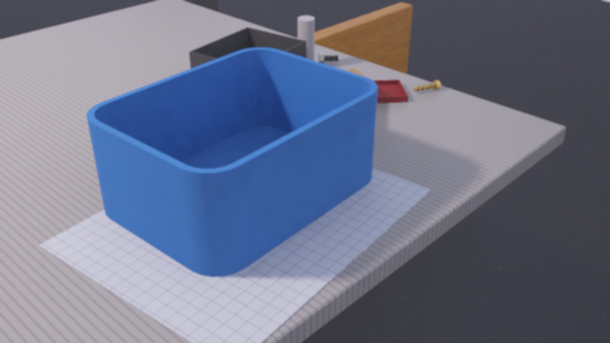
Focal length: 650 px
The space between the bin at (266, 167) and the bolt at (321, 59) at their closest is 25.9 cm.
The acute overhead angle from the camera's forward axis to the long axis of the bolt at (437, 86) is 67°.
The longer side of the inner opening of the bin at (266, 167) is 27.3 cm.
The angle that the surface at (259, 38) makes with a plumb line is 0°.
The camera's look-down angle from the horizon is 31°.
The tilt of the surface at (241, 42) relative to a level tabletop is 90°.
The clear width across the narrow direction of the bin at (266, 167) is 20.1 cm.
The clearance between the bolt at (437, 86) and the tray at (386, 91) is 1.7 cm.
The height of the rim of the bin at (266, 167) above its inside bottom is 11.5 cm.
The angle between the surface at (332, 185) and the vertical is 0°.
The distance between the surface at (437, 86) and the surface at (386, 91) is 8.4 cm.
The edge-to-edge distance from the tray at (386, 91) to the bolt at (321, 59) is 10.6 cm.
